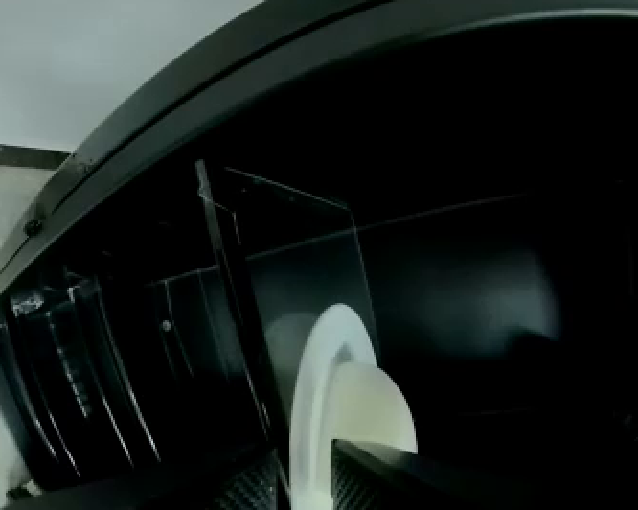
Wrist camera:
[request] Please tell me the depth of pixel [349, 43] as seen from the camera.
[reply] 2.5 inches
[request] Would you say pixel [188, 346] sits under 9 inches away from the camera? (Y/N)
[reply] N
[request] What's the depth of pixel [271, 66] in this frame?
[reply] 2.8 inches
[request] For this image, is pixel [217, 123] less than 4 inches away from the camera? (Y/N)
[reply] Y
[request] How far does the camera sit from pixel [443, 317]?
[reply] 12.9 inches
